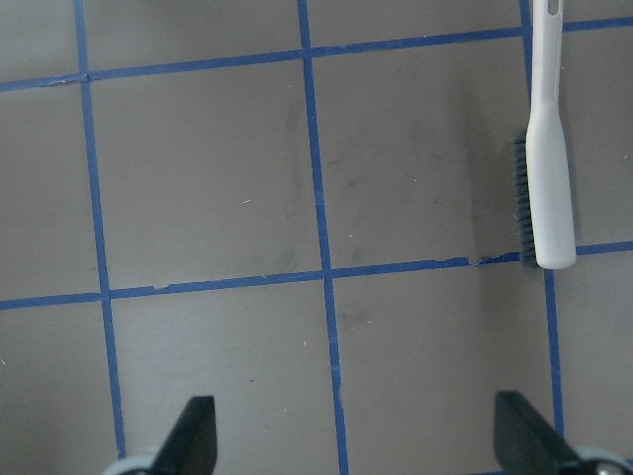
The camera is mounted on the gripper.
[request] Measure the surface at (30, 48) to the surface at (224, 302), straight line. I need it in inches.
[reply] 13.7 inches.
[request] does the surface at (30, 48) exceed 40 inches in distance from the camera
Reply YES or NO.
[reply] NO.
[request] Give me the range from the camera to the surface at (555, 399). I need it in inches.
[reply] 19.6 inches.
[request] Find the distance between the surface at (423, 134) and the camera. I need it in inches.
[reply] 19.4 inches.
